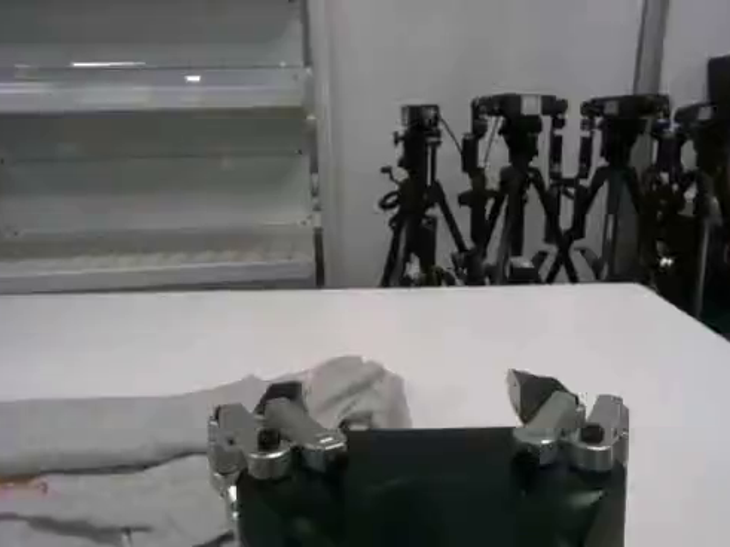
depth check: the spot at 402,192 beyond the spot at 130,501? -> yes
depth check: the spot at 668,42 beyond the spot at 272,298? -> yes
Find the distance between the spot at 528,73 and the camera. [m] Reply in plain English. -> About 1.58 meters from the camera.
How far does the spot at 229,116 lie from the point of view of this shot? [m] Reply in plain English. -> I'd estimate 1.37 meters.
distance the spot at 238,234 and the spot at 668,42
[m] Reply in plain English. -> Around 1.53 meters.
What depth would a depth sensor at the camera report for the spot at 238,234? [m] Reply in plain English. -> Somewhere near 1.39 meters.
